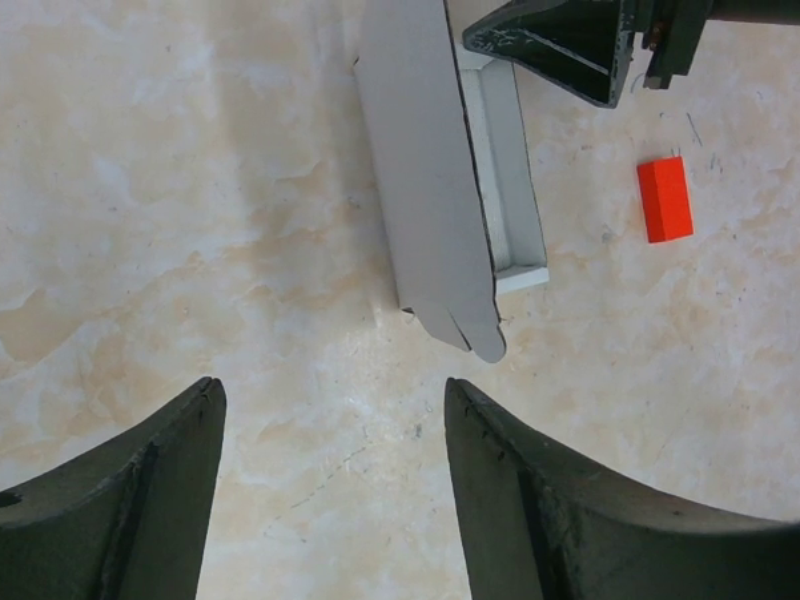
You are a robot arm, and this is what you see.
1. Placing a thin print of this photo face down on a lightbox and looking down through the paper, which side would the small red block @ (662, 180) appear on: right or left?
Left
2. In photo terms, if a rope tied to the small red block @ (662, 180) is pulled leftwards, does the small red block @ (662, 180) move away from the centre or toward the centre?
Toward the centre
